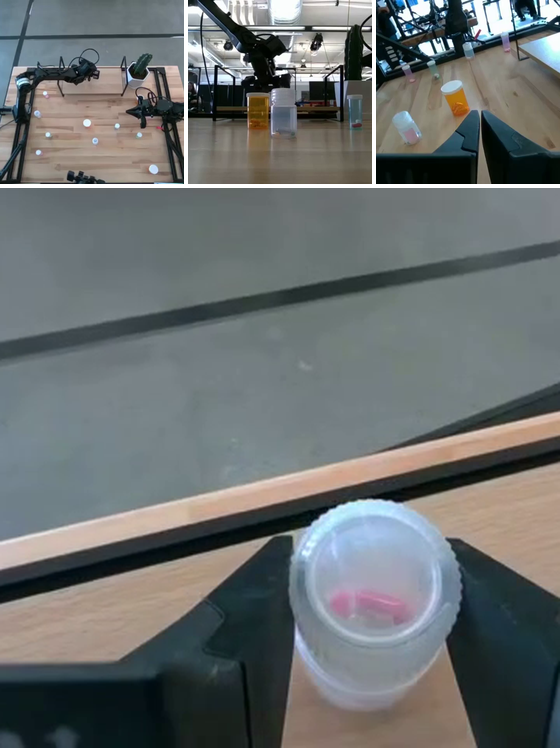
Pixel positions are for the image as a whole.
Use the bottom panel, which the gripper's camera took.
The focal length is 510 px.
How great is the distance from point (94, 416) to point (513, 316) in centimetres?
127.4

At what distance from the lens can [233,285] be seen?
5.362ft

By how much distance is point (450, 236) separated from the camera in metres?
1.76

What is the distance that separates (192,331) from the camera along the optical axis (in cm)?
151.6

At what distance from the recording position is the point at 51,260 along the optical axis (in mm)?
1720

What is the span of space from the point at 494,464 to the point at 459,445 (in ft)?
0.05

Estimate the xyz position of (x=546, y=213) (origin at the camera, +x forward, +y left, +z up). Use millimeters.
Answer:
(1843, -1022, 976)

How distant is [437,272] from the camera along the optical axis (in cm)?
166.1

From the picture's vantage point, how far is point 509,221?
5.931 ft

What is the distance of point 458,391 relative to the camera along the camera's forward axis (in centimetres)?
135.7

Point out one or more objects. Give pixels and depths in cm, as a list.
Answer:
- small medicine bottle [374, 601]: 9.5 cm

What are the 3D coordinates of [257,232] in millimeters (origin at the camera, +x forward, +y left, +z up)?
(1802, 77, 837)

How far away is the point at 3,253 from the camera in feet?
5.71

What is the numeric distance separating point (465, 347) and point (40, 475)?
1.20 metres

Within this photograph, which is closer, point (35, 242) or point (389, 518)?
point (389, 518)

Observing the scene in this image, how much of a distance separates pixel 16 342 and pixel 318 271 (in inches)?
37.14

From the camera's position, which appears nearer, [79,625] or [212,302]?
[79,625]

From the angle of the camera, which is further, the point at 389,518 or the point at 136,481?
the point at 136,481
